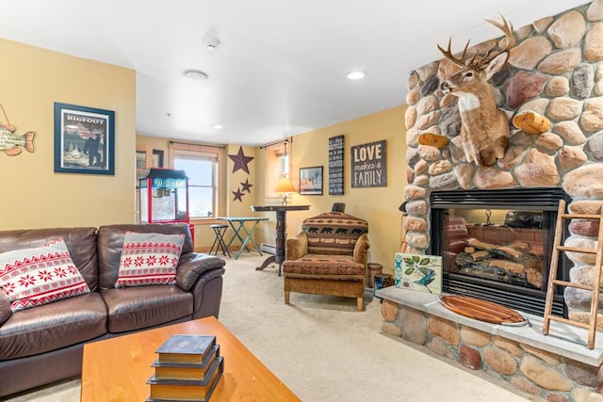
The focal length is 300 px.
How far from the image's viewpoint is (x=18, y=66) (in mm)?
2342

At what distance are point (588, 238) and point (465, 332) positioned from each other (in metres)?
0.91

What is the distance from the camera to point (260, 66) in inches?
105

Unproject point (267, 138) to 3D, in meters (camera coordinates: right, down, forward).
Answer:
(-0.66, -1.20, 5.76)

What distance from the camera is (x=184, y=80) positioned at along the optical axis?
9.86ft

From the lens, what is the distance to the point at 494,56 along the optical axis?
1.93 m

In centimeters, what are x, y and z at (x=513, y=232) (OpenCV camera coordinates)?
(158, 23, 223)

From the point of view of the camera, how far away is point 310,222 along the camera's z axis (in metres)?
3.82

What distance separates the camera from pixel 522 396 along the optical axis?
170 centimetres

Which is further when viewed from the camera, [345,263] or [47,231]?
[345,263]

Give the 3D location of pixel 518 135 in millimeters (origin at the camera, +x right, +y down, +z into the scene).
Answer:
(1482, -450, 2043)

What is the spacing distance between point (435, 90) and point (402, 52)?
0.42 metres

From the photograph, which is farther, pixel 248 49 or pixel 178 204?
pixel 178 204

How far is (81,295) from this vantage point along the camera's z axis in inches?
80.8

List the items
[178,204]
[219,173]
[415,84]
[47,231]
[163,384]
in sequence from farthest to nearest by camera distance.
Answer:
[219,173]
[178,204]
[415,84]
[47,231]
[163,384]

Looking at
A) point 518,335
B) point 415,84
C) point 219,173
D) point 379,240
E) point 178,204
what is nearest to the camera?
point 518,335

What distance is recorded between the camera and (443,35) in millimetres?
2193

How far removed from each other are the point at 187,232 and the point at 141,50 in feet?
5.17

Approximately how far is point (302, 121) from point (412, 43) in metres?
2.40

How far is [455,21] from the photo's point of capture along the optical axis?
6.66ft

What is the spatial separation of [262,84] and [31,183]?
2.18 m

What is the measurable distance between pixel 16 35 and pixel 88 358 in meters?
2.42

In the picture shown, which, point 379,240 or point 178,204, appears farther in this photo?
point 178,204
